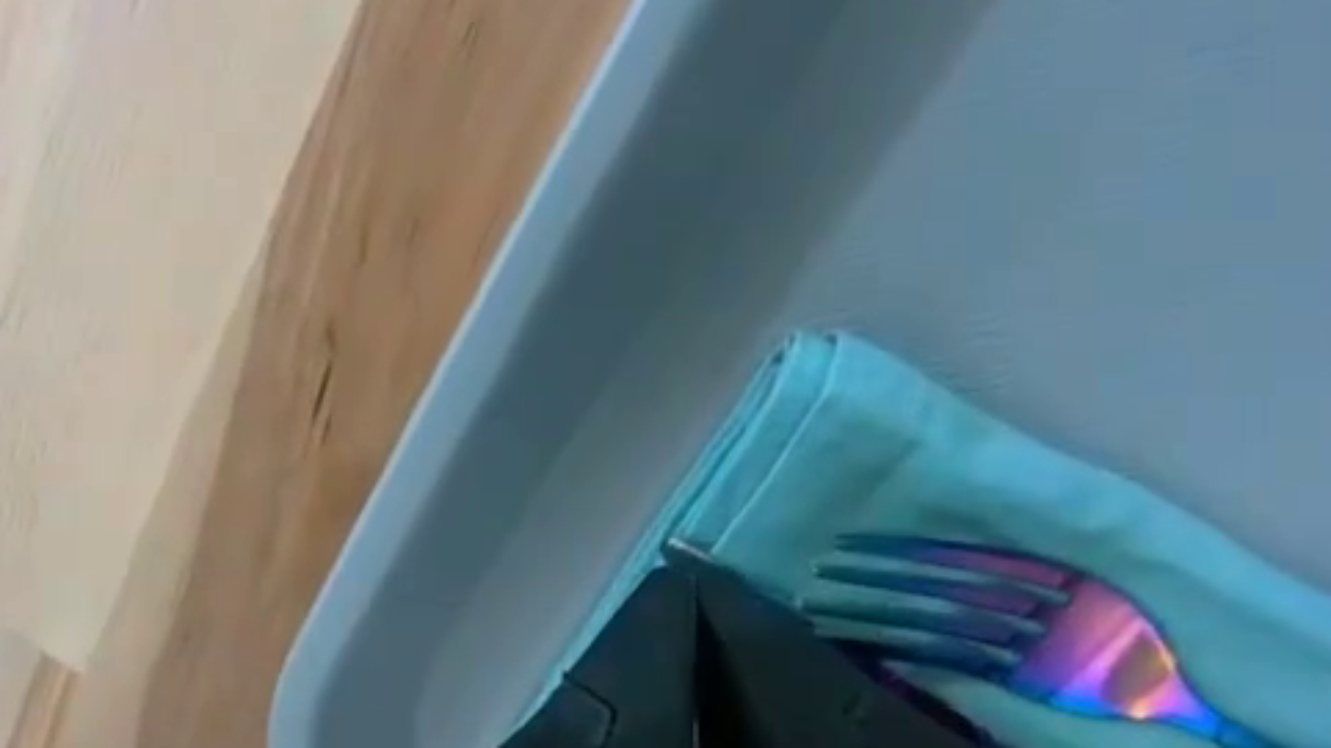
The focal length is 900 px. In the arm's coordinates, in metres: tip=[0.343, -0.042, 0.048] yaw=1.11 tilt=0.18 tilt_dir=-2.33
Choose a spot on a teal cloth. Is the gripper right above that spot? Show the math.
Teal cloth: pixel (849, 448)
Going straight down, the gripper lands at: (720, 525)
Error right in the picture ≈ 0.018 m
Error up in the picture ≈ 0.015 m
Picture right, in the arm's axes = (cos(yaw), sin(yaw)) = (cos(1.11), sin(1.11)) = (0.445, 0.896)
Picture up, in the arm's axes = (-sin(yaw), cos(yaw)) = (-0.896, 0.445)
Move = error right × picture right + error up × picture up = 0.018 × (0.445, 0.896) + 0.015 × (-0.896, 0.445) = (-0.005, 0.023) m
New position = tip + move = (0.343, -0.042) + (-0.005, 0.023) = (0.338, -0.019) m
Distance to move = √((-0.005)² + 0.023²) = 0.024 m
Lined up (within 0.02 m)? 0.024 ≥ 0.02, so no
